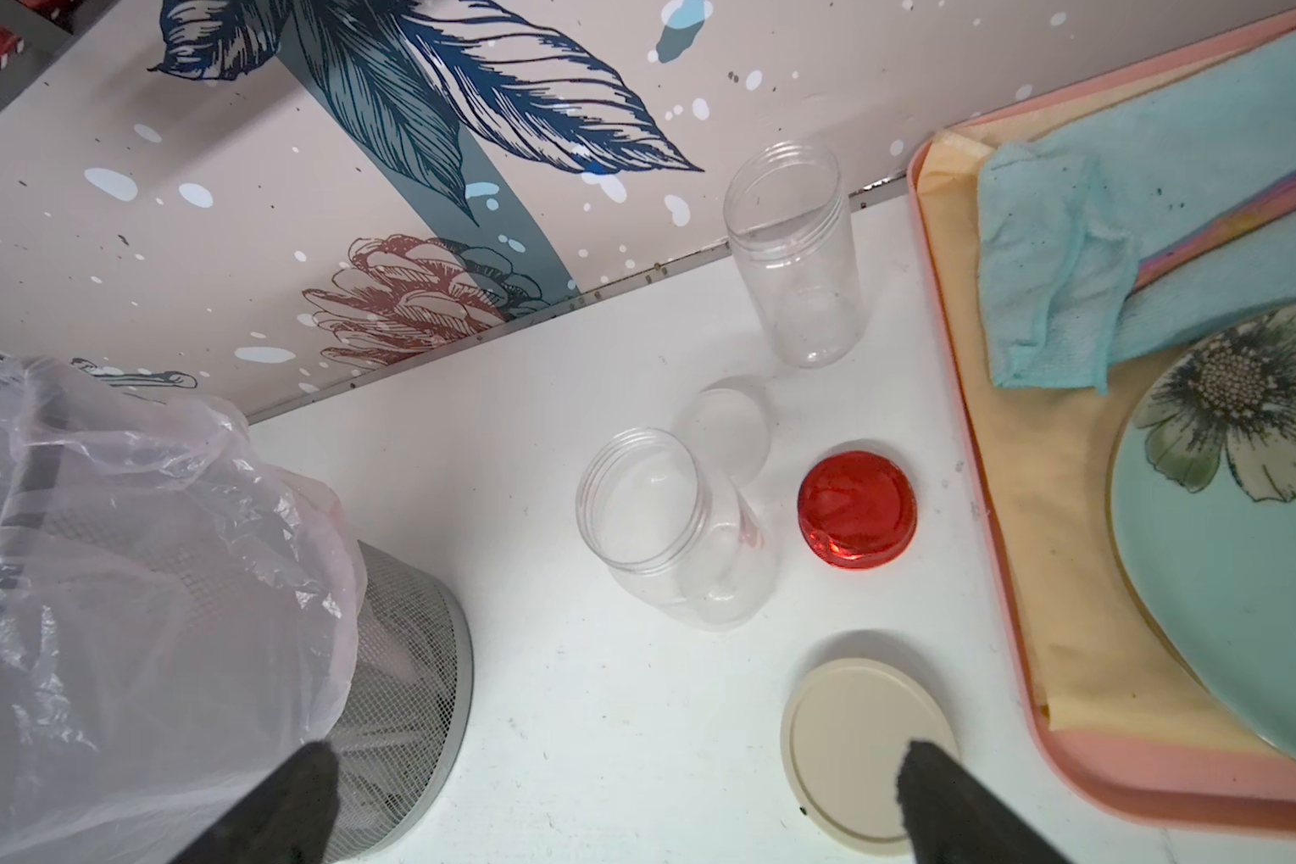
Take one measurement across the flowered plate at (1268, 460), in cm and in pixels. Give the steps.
Actual size ≈ 17.3 cm
Opposite edges: (1266, 314), (1266, 739)
Apparent size = 739 - 314 = 425 px
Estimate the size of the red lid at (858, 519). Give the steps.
Actual size ≈ 6.3 cm
Opposite edges: (840, 453), (871, 566)
Apparent size = sqrt((871 - 840)^2 + (566 - 453)^2) = 117 px
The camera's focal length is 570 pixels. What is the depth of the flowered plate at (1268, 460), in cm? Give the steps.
Depth = focal length * actual size / apparent size = 570 * 17.3 / 425 = 23.2 cm
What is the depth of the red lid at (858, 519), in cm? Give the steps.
Depth = focal length * actual size / apparent size = 570 * 6.3 / 117 = 30.7 cm
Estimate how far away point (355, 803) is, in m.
0.33
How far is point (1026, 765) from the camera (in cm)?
25.9
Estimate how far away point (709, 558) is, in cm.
25.9
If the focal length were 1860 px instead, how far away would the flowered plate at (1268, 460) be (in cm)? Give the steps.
Depth = focal length * actual size / apparent size = 1860 * 17.3 / 425 = 75.7 cm
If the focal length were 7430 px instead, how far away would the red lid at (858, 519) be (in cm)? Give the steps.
Depth = focal length * actual size / apparent size = 7430 * 6.3 / 117 = 400.1 cm
